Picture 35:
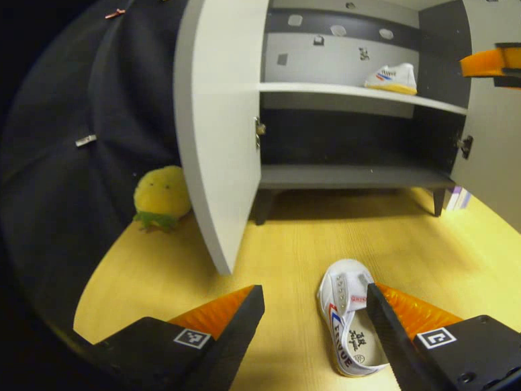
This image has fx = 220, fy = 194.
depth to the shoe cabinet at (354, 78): 49.3 centimeters
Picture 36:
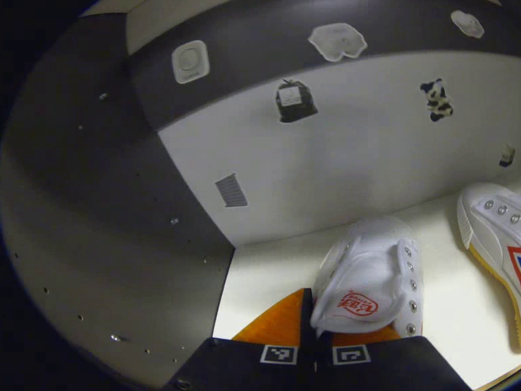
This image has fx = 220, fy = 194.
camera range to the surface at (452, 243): 14.2 centimeters
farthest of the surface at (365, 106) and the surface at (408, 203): the surface at (408, 203)
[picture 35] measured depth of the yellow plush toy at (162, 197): 44.9 centimeters
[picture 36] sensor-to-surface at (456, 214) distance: 16.2 centimeters
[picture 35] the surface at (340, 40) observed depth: 43.2 centimeters
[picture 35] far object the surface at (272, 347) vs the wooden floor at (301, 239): the wooden floor at (301, 239)
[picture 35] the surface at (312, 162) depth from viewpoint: 46.8 centimeters
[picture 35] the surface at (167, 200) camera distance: 45.6 centimeters
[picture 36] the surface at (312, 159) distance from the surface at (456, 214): 17.9 centimeters
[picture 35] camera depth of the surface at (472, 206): 42.5 centimeters
